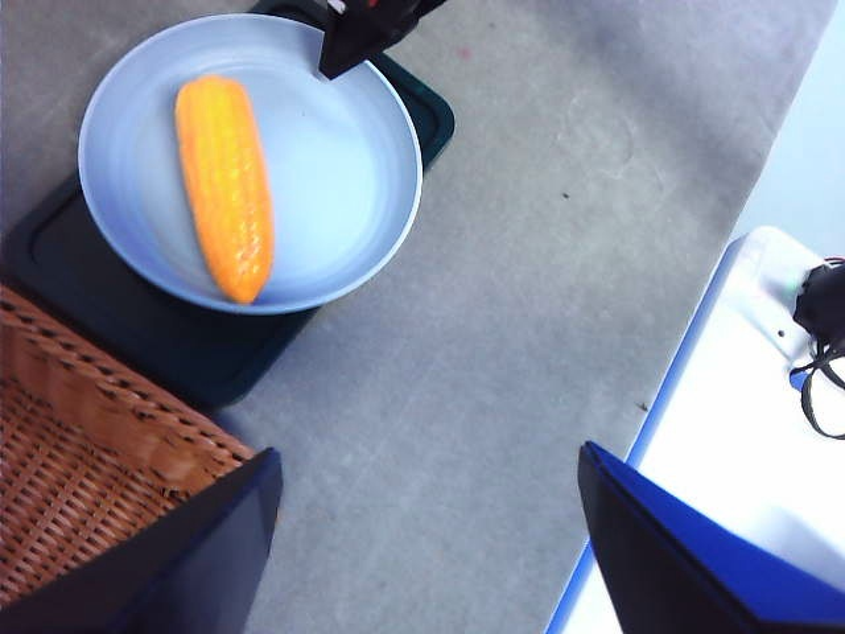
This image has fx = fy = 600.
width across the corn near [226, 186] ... 0.047 meters
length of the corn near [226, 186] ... 0.147 meters
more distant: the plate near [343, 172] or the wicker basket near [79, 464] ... the plate
